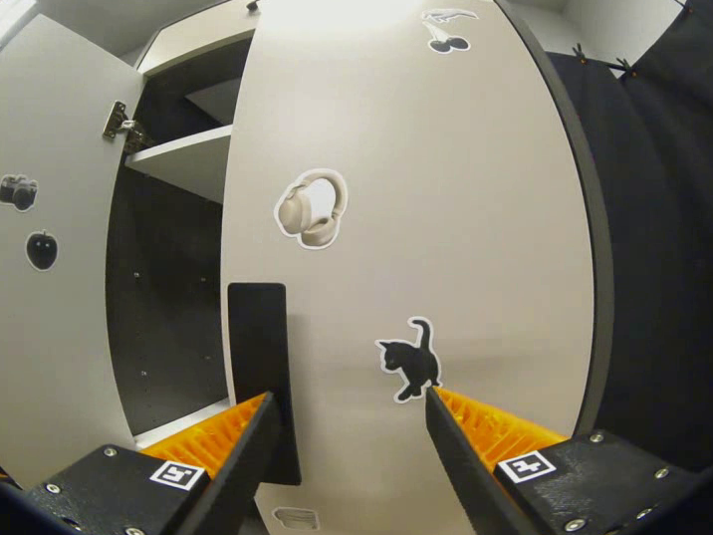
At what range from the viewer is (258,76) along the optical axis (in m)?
0.23

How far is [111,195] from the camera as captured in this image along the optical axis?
11.73 inches

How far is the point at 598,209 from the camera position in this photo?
0.587 ft

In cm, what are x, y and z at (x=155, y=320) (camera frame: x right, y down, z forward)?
(-29.3, 9.5, 39.6)

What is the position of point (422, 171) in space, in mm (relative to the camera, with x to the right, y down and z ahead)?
(45, -72, 201)

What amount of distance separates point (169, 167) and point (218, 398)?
48.3cm

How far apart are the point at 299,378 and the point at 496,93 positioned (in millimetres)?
282

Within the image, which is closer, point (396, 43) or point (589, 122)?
point (396, 43)

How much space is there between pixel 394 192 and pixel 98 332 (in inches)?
14.72

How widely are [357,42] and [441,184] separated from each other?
0.581ft

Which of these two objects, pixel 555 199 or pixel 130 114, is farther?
pixel 130 114

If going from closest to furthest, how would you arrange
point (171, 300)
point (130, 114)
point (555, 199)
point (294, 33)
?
point (555, 199)
point (294, 33)
point (130, 114)
point (171, 300)

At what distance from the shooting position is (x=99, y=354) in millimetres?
276

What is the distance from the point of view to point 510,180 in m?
0.19

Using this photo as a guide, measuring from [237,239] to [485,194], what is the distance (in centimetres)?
17.7

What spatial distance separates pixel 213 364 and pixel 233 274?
16.63 inches

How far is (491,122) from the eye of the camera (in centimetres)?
19.5

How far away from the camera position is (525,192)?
189 millimetres

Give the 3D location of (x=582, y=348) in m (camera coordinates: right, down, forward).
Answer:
(0.157, 0.067, 0.174)

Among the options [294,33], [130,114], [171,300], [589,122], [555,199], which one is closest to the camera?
[555,199]

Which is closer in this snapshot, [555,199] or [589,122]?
[555,199]

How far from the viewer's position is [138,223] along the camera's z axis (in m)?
0.36

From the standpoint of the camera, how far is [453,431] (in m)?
0.11
